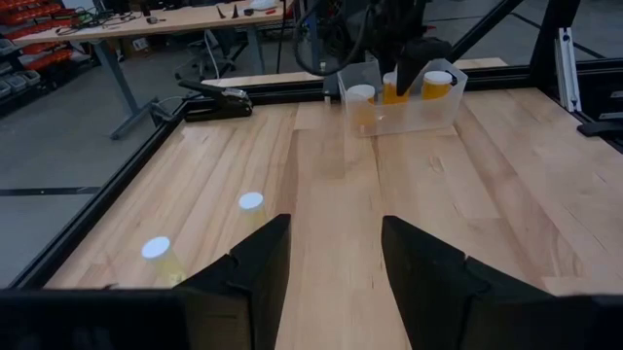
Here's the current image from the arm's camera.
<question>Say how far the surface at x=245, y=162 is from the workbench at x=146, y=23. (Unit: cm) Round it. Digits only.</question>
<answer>215</answer>
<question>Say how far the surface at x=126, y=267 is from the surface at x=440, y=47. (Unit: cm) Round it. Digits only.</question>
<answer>49</answer>
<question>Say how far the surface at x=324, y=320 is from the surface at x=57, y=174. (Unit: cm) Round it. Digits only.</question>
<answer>262</answer>
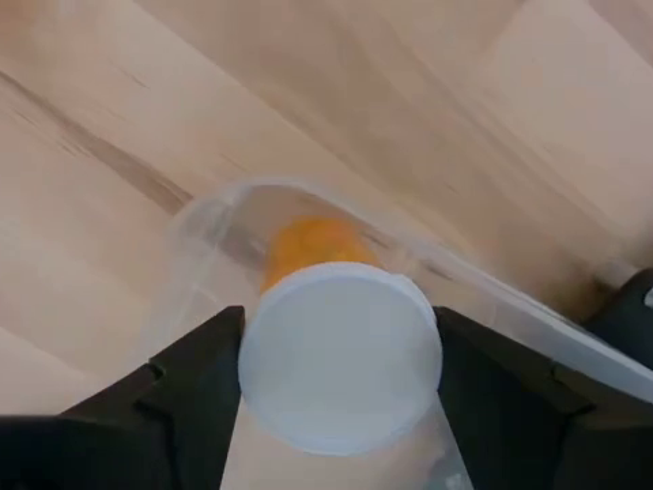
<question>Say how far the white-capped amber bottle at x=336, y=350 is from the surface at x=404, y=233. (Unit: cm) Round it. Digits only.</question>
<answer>9</answer>
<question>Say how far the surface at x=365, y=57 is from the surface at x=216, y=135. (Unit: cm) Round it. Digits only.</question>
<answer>6</answer>
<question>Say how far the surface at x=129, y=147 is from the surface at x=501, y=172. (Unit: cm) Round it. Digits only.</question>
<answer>14</answer>
